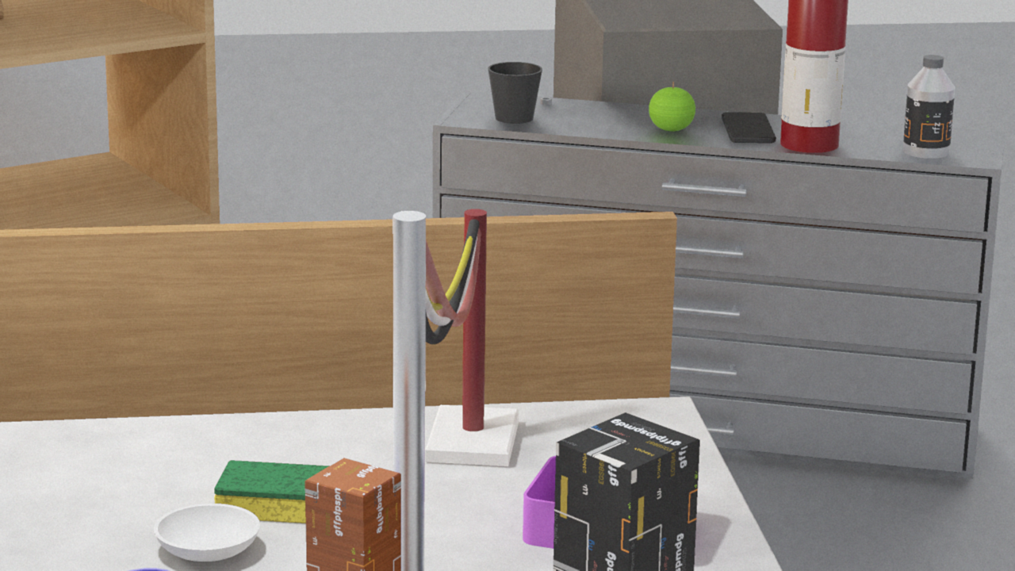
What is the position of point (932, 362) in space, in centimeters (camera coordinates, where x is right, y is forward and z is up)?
(64.2, 353.9, -11.7)

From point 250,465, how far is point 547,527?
25.6 cm

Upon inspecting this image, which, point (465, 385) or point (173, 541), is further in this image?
point (465, 385)

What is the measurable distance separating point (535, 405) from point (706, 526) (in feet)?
0.913

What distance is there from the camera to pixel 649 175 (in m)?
3.541

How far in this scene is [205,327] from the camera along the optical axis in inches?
86.42

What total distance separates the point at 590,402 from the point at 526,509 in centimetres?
29.5

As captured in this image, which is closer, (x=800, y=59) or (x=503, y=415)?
(x=503, y=415)

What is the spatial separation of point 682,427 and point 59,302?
0.587 meters

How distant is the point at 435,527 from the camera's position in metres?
1.868

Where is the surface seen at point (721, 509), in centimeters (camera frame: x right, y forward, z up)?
(17.4, 190.7, -18.2)

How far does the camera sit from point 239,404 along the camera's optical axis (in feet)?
7.303

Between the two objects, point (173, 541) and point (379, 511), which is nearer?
point (379, 511)

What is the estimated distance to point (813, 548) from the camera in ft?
11.041

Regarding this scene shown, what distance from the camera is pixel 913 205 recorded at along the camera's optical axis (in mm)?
3465

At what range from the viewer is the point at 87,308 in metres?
2.173

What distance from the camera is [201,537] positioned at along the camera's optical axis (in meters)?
1.836

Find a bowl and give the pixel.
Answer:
(206, 531)
